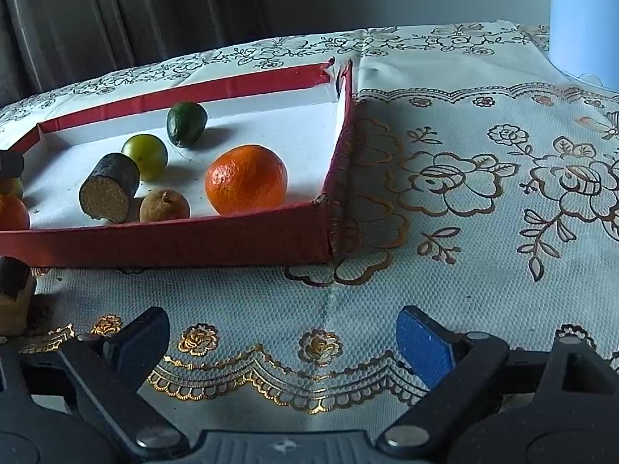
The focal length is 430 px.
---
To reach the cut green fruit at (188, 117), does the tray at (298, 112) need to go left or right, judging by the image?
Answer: left
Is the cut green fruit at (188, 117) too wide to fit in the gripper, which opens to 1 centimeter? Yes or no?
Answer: yes
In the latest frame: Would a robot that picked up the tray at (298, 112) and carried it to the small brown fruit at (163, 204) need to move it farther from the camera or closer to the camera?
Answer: closer
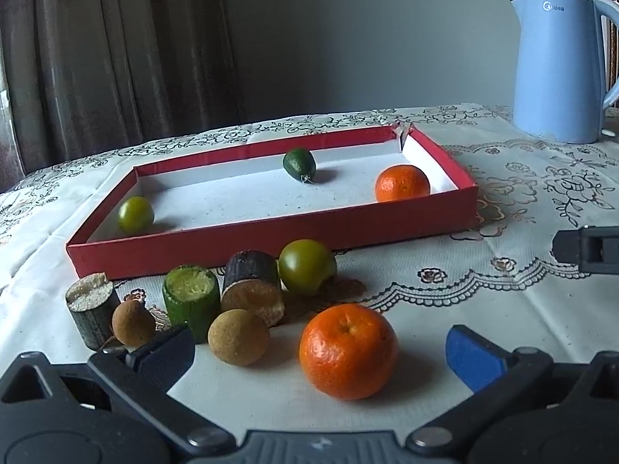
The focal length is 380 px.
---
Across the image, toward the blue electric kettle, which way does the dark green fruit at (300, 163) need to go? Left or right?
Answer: right
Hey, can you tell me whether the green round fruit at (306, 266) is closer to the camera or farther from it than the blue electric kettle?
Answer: closer
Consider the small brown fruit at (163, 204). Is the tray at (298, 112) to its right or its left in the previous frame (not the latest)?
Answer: right
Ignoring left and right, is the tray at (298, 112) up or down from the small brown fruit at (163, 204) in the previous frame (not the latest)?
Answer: up
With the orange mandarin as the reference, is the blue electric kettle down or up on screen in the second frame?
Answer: up
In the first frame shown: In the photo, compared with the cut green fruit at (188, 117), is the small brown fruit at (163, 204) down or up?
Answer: down
